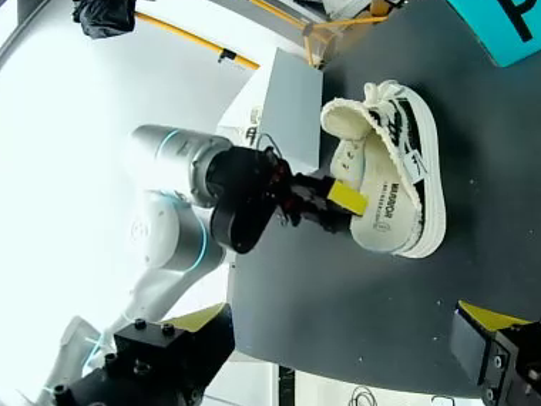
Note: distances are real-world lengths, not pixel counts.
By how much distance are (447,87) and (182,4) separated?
217.3cm

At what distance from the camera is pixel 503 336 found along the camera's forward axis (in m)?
0.056

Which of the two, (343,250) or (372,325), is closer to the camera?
(372,325)

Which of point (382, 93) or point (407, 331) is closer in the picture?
point (407, 331)

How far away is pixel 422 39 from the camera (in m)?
0.409

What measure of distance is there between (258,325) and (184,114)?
1.552 meters

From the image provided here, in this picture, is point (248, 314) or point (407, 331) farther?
point (248, 314)

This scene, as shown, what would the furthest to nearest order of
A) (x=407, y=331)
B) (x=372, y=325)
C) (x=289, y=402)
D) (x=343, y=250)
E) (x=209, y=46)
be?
1. (x=289, y=402)
2. (x=209, y=46)
3. (x=343, y=250)
4. (x=372, y=325)
5. (x=407, y=331)

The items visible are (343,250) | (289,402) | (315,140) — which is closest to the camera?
(343,250)

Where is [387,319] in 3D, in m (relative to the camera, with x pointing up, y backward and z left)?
(-0.151, -0.340, -0.143)

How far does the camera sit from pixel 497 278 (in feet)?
0.740

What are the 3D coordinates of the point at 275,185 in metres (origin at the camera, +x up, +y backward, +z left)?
(0.018, -0.323, -0.005)

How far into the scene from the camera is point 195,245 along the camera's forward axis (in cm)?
42.8

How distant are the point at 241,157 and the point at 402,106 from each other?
0.215m

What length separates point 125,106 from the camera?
1666 millimetres

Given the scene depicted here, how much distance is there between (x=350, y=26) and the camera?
201.1 cm

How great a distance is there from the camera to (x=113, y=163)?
5.136ft

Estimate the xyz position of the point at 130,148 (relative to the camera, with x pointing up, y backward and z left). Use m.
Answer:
(0.082, -0.432, 0.225)

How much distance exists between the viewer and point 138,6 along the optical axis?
1.757 metres

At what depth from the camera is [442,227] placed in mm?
283

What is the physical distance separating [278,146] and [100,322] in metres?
1.406

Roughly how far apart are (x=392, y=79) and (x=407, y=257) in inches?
12.19

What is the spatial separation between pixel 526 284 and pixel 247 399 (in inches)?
71.51
